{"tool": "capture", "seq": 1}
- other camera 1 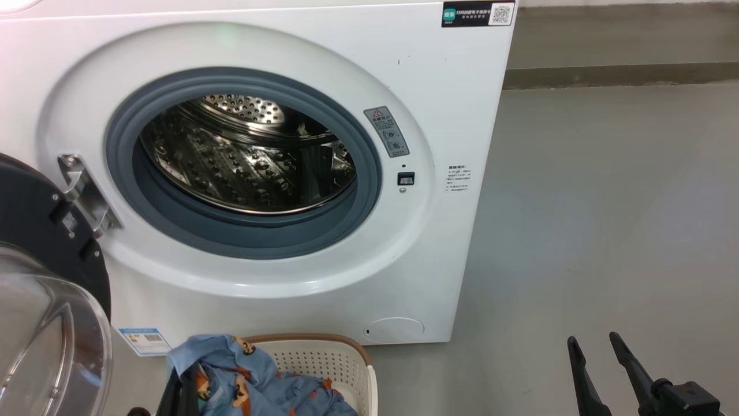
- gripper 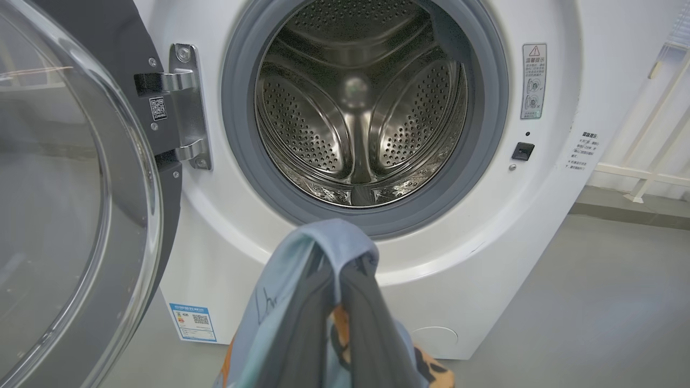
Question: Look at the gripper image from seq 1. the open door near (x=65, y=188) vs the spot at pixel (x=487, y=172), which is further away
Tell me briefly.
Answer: The spot at pixel (x=487, y=172).

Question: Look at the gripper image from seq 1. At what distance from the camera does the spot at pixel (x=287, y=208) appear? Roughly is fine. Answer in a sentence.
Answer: It's 360 mm away.

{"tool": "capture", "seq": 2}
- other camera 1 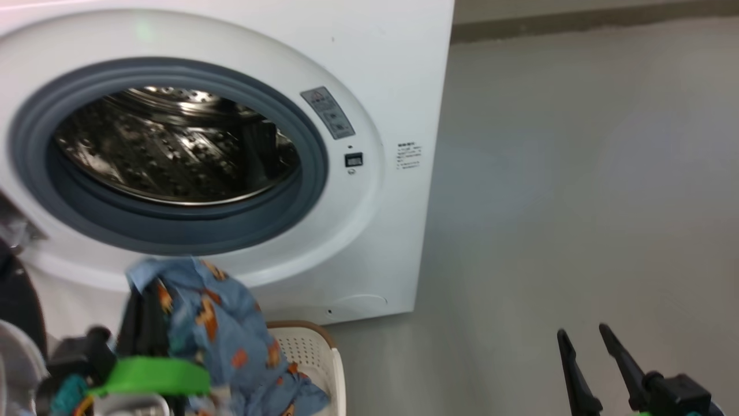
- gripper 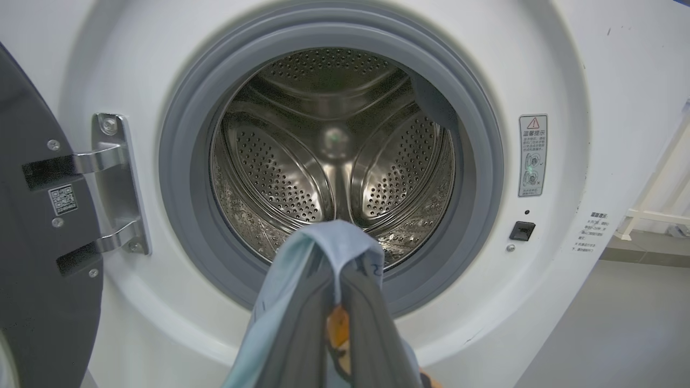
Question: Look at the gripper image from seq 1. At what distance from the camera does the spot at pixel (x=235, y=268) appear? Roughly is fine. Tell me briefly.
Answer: Approximately 386 mm.

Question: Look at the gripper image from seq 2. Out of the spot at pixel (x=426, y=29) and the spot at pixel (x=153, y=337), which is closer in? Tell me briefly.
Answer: The spot at pixel (x=426, y=29), I think.

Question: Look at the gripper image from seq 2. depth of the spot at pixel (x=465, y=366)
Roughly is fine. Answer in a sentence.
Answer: That's 332 mm.

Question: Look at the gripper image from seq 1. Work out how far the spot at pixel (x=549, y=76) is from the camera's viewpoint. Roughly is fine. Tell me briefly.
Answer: 274 mm, roughly.

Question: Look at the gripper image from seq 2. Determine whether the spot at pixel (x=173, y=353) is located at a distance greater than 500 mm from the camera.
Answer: Nope

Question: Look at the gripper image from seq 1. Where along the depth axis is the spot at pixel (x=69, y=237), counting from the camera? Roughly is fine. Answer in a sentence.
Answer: It's about 184 mm away.

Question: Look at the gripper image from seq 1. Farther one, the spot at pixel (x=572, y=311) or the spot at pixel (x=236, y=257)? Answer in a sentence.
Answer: The spot at pixel (x=572, y=311) is further away.

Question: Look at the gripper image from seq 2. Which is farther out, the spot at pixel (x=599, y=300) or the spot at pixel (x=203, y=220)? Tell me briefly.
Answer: The spot at pixel (x=599, y=300).

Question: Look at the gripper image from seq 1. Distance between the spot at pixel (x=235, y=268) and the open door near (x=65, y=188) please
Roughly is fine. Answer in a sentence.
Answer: It's about 242 mm.

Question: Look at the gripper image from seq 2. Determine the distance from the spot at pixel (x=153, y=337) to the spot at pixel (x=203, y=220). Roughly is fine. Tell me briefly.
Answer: Approximately 154 mm.

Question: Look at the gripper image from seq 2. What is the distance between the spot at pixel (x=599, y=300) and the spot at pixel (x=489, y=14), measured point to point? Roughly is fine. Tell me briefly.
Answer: About 1193 mm.

